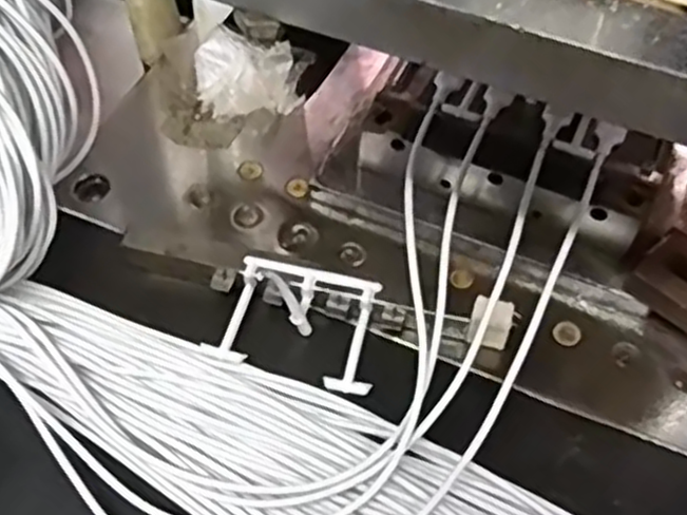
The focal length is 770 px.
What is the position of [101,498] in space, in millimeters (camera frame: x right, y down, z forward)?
(-107, 107, 334)

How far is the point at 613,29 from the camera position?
23.0 cm

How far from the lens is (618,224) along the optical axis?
381 millimetres

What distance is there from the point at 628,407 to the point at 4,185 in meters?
0.301

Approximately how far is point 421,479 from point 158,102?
284mm

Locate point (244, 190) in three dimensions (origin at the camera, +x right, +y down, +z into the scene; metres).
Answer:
(-0.056, -0.037, 0.443)

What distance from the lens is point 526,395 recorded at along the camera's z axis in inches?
14.30

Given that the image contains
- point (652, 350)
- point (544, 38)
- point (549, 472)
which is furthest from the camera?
point (652, 350)

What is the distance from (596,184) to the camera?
38.4cm

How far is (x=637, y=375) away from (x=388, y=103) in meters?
0.186

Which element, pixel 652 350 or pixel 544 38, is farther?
pixel 652 350

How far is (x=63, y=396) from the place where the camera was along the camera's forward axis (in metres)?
0.344

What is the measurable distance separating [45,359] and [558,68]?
25.2cm

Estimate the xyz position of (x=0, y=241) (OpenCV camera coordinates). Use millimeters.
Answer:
(-155, -7, 349)

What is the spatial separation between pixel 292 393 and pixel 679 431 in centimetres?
18.1

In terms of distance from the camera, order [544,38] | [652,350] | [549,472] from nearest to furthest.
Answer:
1. [544,38]
2. [549,472]
3. [652,350]

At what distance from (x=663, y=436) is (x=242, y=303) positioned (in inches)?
8.28

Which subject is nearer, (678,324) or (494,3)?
(494,3)

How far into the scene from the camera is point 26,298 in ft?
1.230

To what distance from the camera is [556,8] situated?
0.235 m

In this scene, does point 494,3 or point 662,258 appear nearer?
point 494,3

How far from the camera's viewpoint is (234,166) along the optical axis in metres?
0.453

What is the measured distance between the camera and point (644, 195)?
0.379 metres
